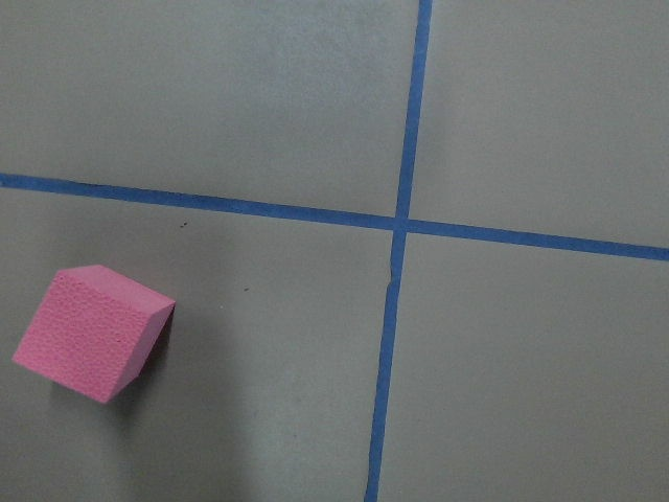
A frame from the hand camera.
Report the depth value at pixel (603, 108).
Around 37.1 cm.
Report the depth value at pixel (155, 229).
Around 34.5 cm.
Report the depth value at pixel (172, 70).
Around 34.4 cm.
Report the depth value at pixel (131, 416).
Around 34.7 cm.
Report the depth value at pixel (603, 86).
Around 37.0 cm.
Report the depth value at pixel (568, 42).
Around 36.7 cm.
